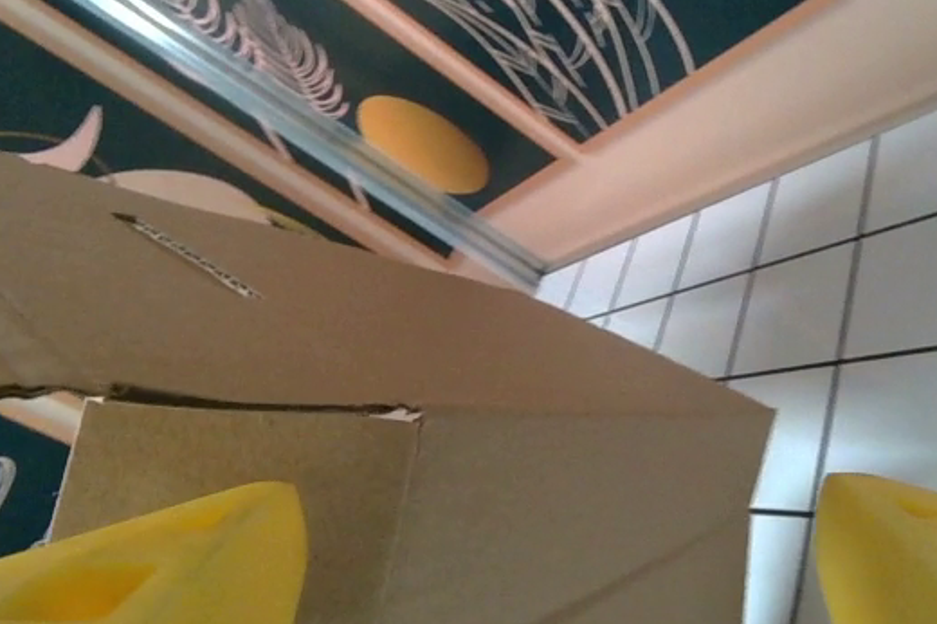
Tell me the gap between the fingertips and the cardboard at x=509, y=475. In cm, please. Round it. Return JSON.
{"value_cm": 5}

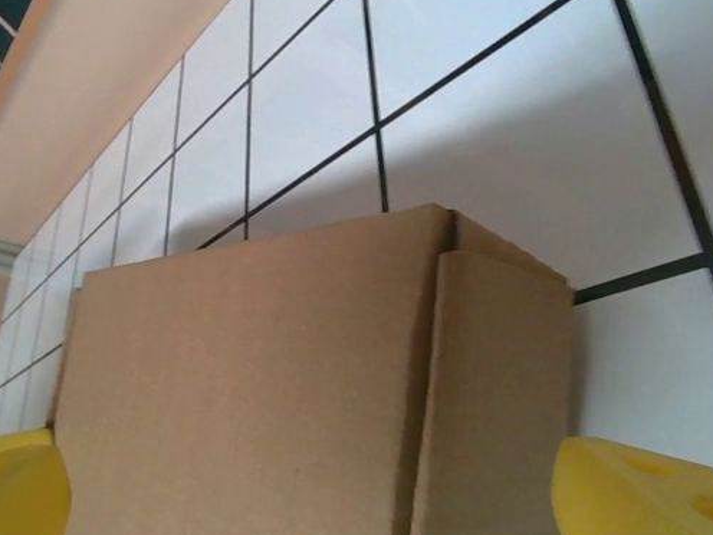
Tell me the gap between the fingertips and the box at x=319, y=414. In cm, please. Round it. Return JSON.
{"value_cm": 5}

